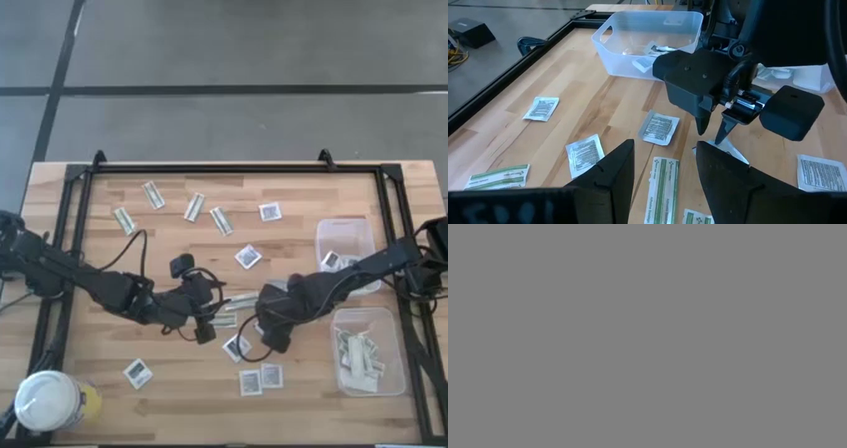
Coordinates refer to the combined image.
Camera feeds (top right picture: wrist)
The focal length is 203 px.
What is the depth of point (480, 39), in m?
2.52
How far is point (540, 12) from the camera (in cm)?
316.3
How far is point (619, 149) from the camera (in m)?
0.09
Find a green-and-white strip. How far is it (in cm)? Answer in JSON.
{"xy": [661, 187], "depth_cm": 25.4}
